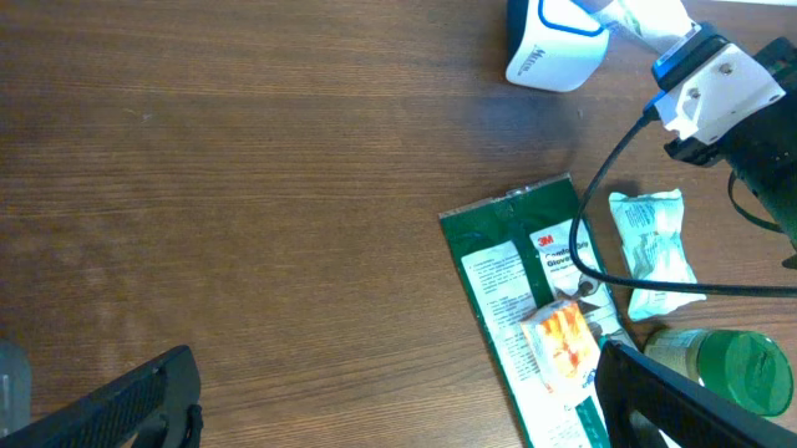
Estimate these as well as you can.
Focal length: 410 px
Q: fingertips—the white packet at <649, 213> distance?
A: 376 mm.
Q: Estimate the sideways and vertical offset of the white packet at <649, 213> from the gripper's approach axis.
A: Right by 238 mm, then down by 86 mm.
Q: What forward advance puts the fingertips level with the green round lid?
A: 167 mm.
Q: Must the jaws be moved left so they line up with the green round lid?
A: Nope.
